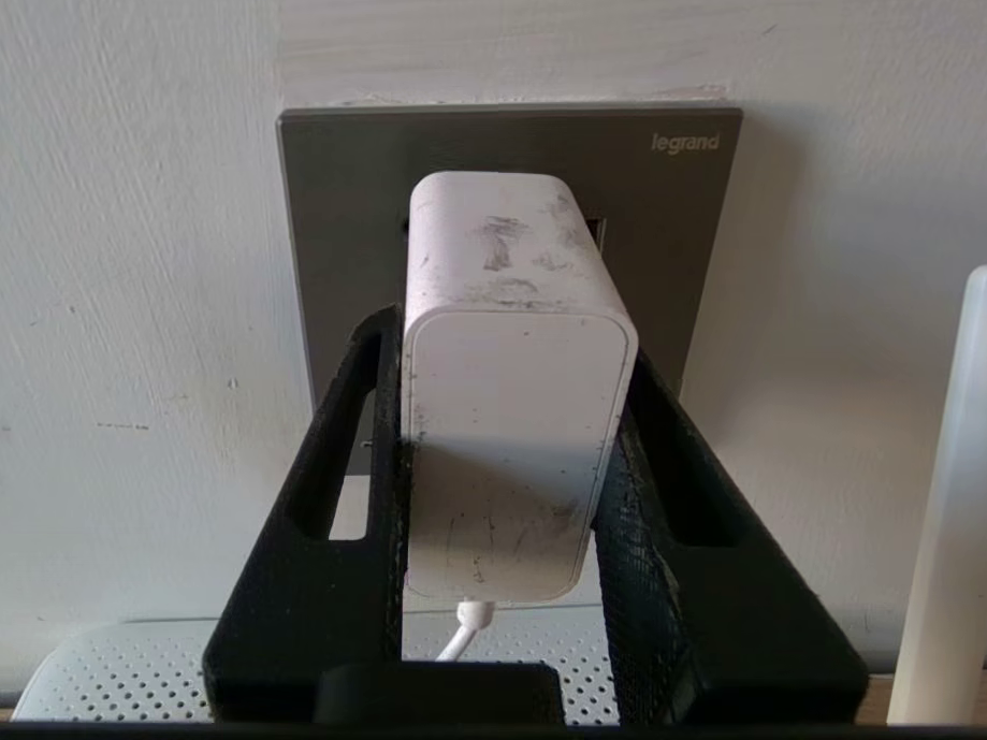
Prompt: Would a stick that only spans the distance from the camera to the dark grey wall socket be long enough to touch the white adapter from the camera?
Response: yes

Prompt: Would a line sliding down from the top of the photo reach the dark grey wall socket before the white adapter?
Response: yes

